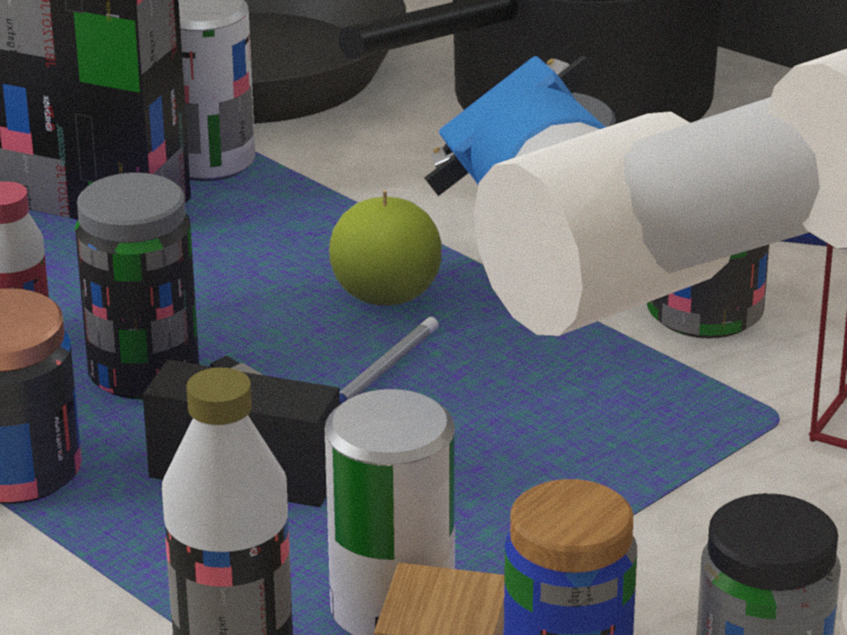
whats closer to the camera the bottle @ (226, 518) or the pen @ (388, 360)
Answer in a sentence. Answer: Between the bottle @ (226, 518) and the pen @ (388, 360), the one closer to the camera is the bottle.
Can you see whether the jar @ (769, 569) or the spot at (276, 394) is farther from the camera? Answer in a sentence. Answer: Between the jar @ (769, 569) and the spot at (276, 394), the object deeper in the scene is the spot at (276, 394).
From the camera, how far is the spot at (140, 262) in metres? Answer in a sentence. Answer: The distance from the camera to the spot at (140, 262) comes out to 1.44 m.
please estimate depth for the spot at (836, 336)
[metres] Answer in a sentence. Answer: By my estimate, the spot at (836, 336) is 1.55 m from the camera.
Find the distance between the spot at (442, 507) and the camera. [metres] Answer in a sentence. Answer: By my estimate, the spot at (442, 507) is 1.26 m from the camera.
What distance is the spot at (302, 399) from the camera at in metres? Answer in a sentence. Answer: Looking through the camera, the spot at (302, 399) is about 1.39 m away.
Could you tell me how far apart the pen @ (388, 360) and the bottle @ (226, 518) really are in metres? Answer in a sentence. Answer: Measured in 3D, the distance from the pen @ (388, 360) to the bottle @ (226, 518) is 0.36 m.
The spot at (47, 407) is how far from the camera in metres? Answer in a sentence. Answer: In this image, the depth of the spot at (47, 407) is roughly 1.37 m.
